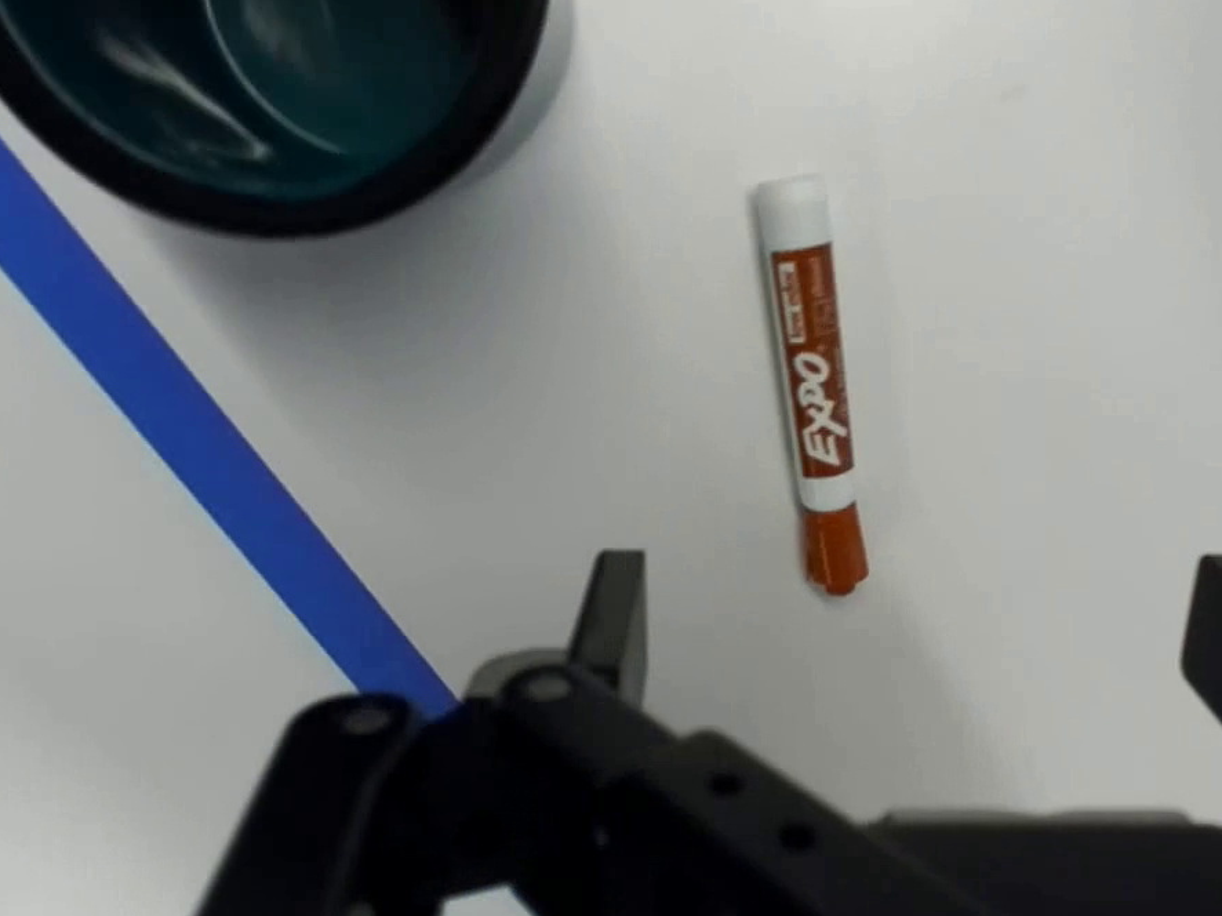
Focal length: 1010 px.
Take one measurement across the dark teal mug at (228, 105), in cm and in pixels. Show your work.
Real span ≈ 8.5 cm
Endpoints: (8, 105), (509, 105)
Apparent span = 509 − 8 = 501 px
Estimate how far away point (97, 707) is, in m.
0.31
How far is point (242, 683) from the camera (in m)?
0.31
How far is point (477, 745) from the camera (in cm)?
11.2
